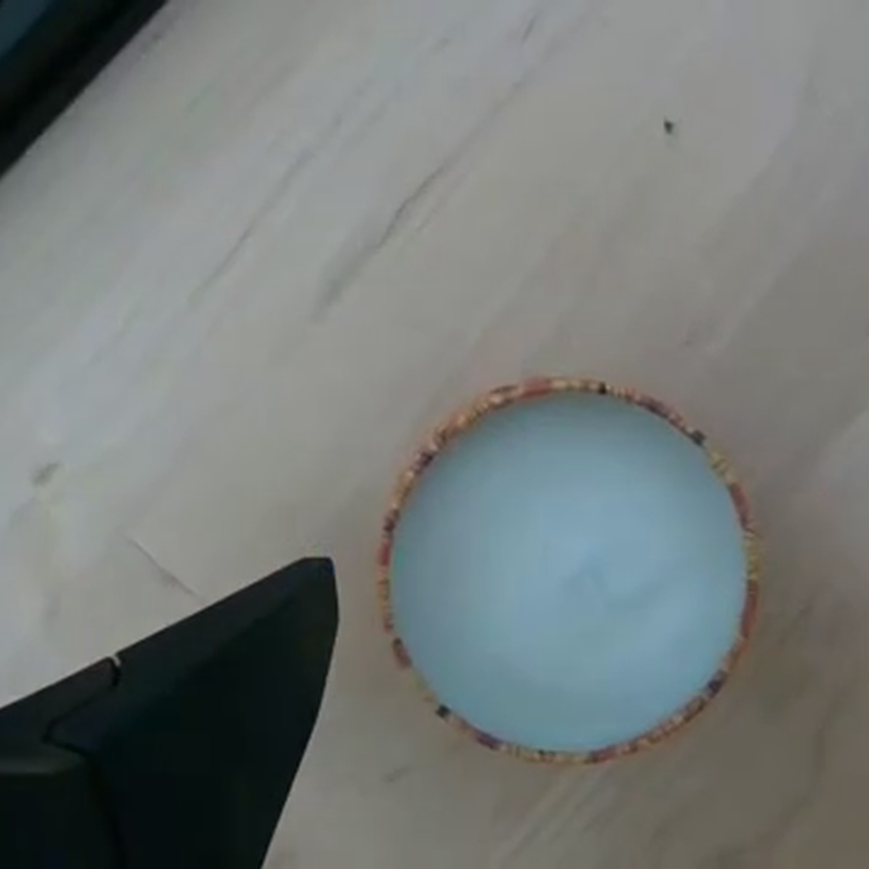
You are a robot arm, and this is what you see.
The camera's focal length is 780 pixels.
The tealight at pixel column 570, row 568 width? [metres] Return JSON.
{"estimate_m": 0.058}
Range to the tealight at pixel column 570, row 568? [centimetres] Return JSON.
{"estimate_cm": 12.3}
